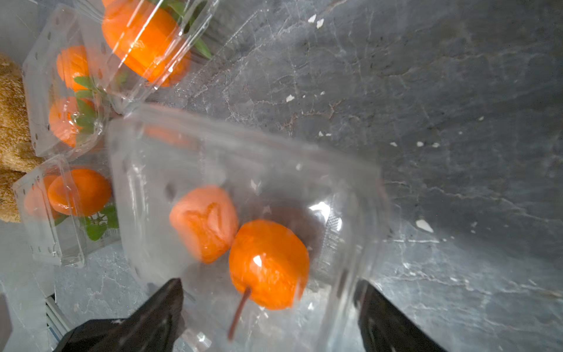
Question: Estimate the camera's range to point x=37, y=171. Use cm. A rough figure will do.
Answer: 23 cm

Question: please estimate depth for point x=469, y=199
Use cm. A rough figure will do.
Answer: 11 cm

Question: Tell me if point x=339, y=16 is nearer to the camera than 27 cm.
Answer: Yes

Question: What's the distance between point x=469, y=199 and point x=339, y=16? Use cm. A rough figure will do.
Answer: 13 cm

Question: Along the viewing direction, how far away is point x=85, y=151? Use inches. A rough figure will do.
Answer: 8 in

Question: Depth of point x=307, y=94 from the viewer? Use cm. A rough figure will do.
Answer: 15 cm

